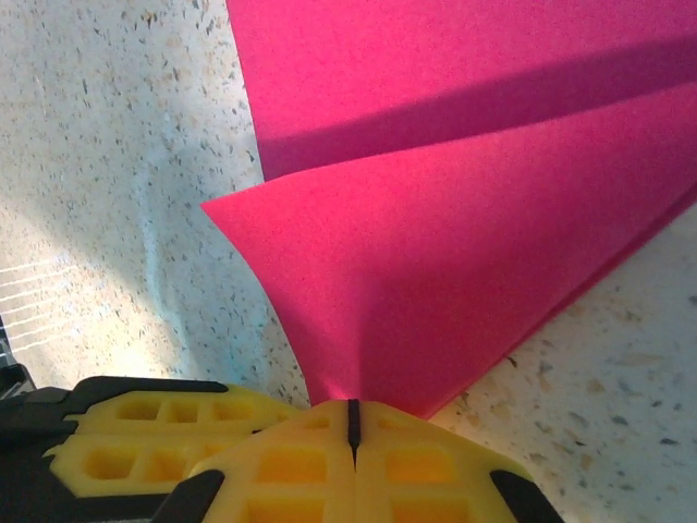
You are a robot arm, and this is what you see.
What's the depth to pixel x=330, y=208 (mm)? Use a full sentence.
The z-distance from the camera to pixel x=330, y=208 is 89 mm.
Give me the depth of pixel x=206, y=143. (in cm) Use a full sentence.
Pixel x=206, y=143 lies at roughly 12.1 cm from the camera.
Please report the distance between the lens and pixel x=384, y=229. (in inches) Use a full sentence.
The camera is separated from pixel x=384, y=229 by 3.2 in.
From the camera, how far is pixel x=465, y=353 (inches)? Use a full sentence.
From the viewpoint of this photo, pixel x=465, y=353 is 3.1 in away.
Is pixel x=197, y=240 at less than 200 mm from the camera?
Yes.
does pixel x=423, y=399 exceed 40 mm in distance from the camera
Yes.
